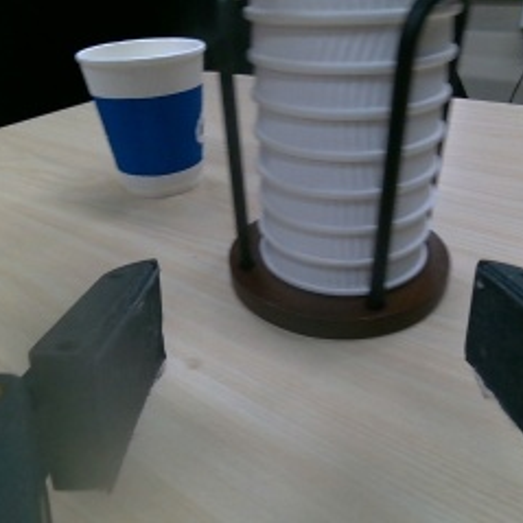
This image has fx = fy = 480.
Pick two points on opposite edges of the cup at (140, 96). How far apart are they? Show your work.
True span ≈ 10.9 cm
Endpoints: (140, 40), (140, 193)
Span in the image = 193 - 40 = 153 px
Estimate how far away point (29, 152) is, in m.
0.42
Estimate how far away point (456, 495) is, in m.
0.14
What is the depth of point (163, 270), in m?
0.25
